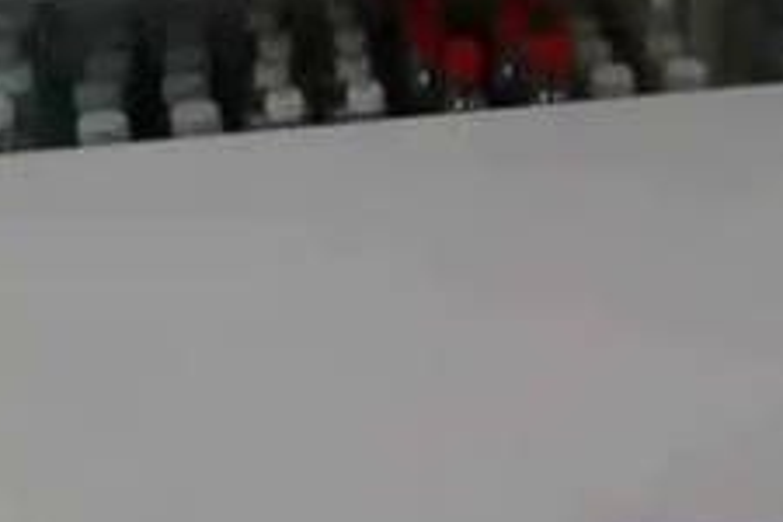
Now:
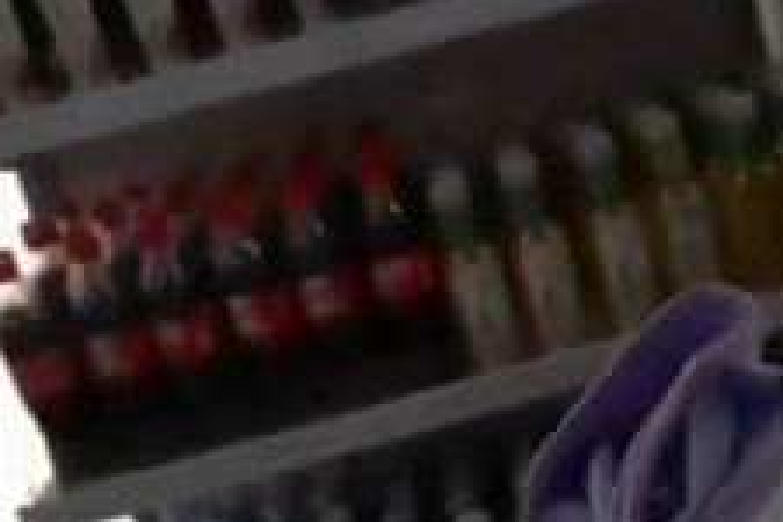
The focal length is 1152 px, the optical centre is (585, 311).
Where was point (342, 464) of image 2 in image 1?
[31, 11]
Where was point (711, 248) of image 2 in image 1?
out of view
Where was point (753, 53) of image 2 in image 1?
out of view
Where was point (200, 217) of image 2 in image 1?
out of view
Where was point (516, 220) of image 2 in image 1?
out of view
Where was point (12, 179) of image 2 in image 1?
out of view
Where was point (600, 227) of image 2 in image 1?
out of view
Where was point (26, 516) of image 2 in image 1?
out of view
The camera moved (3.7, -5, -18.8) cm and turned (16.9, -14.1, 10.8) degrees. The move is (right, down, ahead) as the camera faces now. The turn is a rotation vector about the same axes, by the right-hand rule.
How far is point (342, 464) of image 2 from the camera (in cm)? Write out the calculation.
Same point in image 1: (31, 11)
Lens distortion: small
With the camera's turn undone = (31, 11) rotated by (-16.9, 14.1, -10.8) degrees = (346, 439)
Parallax in y = 439 - 464 = -25 px
Pixels from centre = 439 - 311 = 128 px
Depth = (focal length * move down - pixels from centre * move ahead) / parallax = (1152 * (-5) - 128 * (-18.8)) / (-25) = (-5760 - (-2406.4)) / (-25) = -3353.6 / (-25) = 134.1 cm
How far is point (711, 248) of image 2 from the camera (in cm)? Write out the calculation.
Same point in image 1: out of view, so can't triangulate
Depth by eye ≈ 115.5 cm
